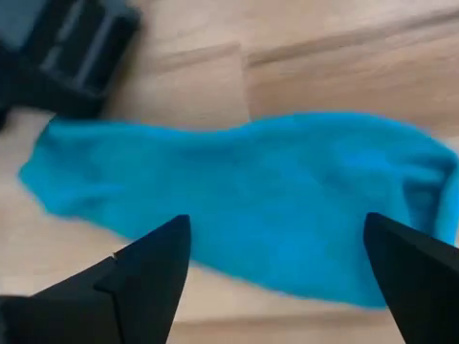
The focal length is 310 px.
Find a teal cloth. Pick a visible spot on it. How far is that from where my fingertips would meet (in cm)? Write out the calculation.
Where the fingertips would meet: at (282, 225), depth ≈ 10.9 cm
Teal cloth: at (257, 206), depth ≈ 11.9 cm
Ahead = object depth − fingertip depth = 11.9 − 10.9 = 1.0 cm
Right of the fingertips ≈ -0.8 cm
Down from the fingertips ≈ -0.5 cm
Distance = √(ahead² + right² + down²) = √(1.0² + (-0.8)² + (-0.5)²) = 1.4 cm
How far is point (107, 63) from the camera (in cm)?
9.5
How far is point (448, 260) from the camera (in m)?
0.069
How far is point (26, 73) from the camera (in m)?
0.087
